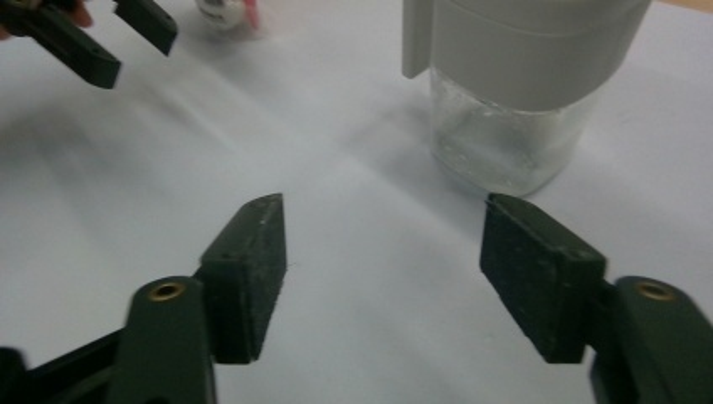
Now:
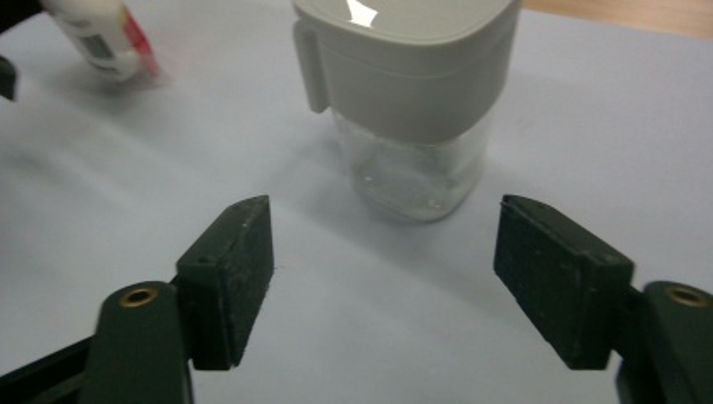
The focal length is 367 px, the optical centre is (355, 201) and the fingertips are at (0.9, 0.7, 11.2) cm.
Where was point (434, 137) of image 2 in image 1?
[536, 104]
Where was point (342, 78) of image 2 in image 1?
[453, 31]
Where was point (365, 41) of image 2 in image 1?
out of view
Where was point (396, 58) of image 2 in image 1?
[517, 10]
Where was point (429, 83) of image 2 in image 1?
[547, 42]
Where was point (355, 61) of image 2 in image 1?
[472, 12]
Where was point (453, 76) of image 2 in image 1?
[574, 37]
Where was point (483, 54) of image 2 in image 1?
[614, 18]
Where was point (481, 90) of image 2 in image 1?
[598, 61]
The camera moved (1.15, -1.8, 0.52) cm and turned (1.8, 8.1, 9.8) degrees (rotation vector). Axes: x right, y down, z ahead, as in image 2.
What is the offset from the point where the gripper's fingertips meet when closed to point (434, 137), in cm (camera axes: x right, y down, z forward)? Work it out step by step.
Same point in image 1: (536, 104)
Lens distortion: small
Without the rotation = (536, 104) rotated by (-1.8, -8.1, -9.8) degrees = (458, 98)
Shift in y = 98 - 137 = -39 px
Pixels from centre = 98 - 201 = -103 px
Depth = (focal length × move down - pixels from centre × move ahead) / shift = (367 × (-1.8) - (-103) × 0.52) / (-39) = (-660.6 - (-53.56)) / (-39) = -607.04 / (-39) = 15.6 cm
Right of the camera = (x - centre x) × depth / focal length = (434 - 355) × 15.6 / 367 = 3.4 cm
Down from the camera = (y - centre y) × depth / focal length = (137 - 201) × 15.6 / 367 = -2.7 cm
From the fingertips = (right, down, depth) - fingertips = (3.4, -2.7, 15.6) - (0.9, 0.7, 11.2) = (2.5, -3.4, 4.4) cm
Between the fingers? no
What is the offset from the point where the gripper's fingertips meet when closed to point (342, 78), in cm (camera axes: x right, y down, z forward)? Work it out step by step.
Same point in image 1: (453, 31)
Lens distortion: small
Without the rotation = (453, 31) rotated by (-1.8, -8.1, -9.8) degrees = (370, 39)
Shift in y = 39 - 78 = -39 px
Pixels from centre = 39 - 201 = -162 px
Depth = (focal length × move down - pixels from centre × move ahead) / shift = (367 × (-1.8) - (-162) × 0.52) / (-39) = (-660.6 - (-84.24)) / (-39) = -576.36 / (-39) = 14.8 cm
Right of the camera = (x - centre x) × depth / focal length = (342 - 355) × 14.8 / 367 = -0.5 cm
Down from the camera = (y - centre y) × depth / focal length = (78 - 201) × 14.8 / 367 = -5.0 cm
From the fingertips = (right, down, depth) - fingertips = (-0.5, -5.0, 14.8) - (0.9, 0.7, 11.2) = (-1.4, -5.7, 3.6) cm
Between the fingers? no
